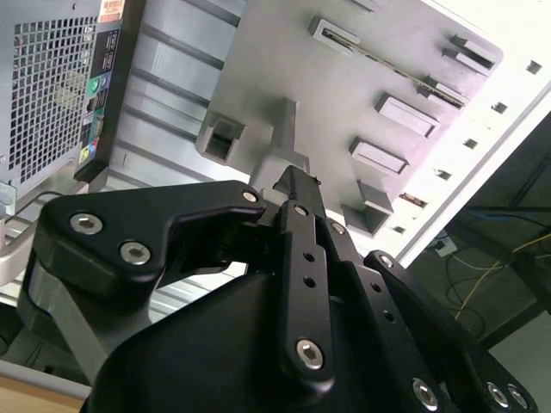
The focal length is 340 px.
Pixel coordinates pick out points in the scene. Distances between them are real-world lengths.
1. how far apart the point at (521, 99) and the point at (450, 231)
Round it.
roughly 114 cm
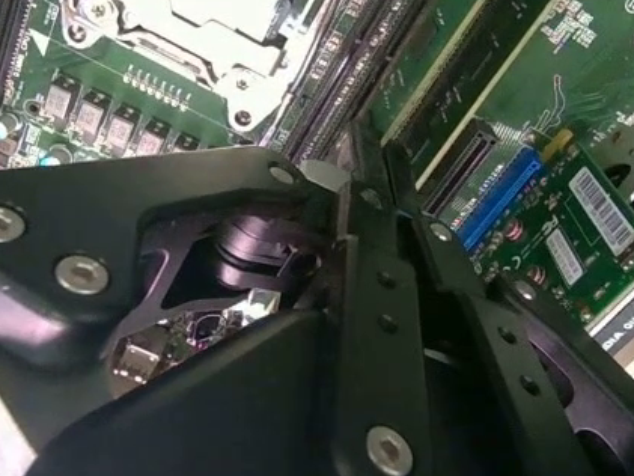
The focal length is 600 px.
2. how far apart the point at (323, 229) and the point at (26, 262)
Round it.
roughly 6 cm
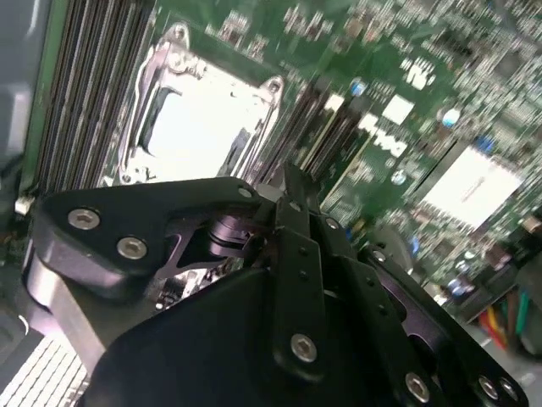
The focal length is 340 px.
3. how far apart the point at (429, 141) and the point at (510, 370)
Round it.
roughly 16 cm
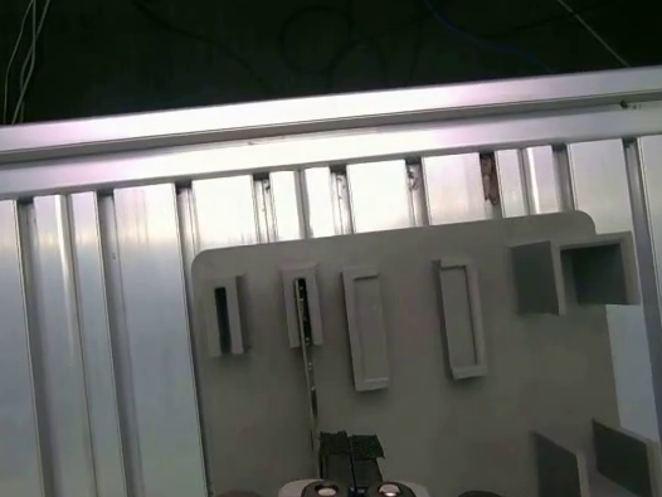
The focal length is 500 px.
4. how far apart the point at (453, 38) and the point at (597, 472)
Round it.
roughly 108 cm
